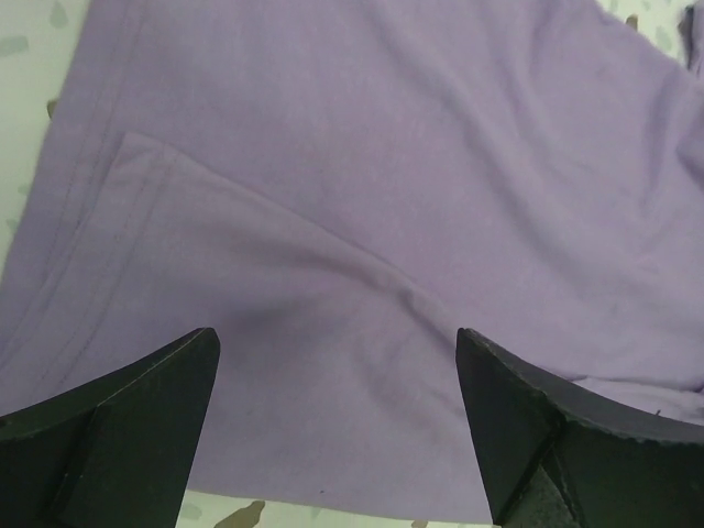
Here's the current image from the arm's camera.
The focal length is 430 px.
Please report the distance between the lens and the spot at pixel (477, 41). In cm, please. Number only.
25.9
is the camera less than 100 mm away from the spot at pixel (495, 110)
no
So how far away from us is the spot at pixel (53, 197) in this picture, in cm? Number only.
18.0
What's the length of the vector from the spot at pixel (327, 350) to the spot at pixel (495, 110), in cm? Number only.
17.7
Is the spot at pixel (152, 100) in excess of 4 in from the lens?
yes
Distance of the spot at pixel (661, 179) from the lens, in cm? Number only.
32.1
